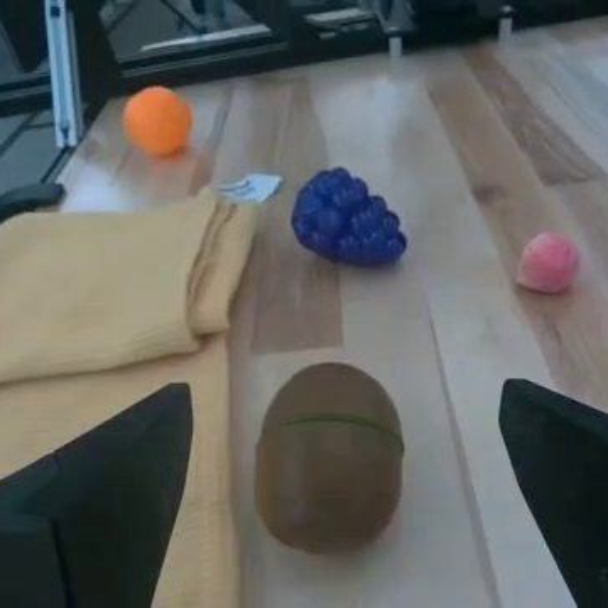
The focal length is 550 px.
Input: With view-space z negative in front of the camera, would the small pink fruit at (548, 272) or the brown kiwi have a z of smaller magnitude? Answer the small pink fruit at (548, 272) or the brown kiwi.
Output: The brown kiwi.
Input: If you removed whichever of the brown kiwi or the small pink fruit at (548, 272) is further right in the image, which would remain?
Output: The brown kiwi.
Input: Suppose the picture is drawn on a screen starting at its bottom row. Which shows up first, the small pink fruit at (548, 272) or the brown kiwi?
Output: The brown kiwi.
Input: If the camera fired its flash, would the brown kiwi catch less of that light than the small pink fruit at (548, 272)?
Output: No.
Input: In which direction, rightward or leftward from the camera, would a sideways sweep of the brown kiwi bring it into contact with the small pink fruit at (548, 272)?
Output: Rightward.
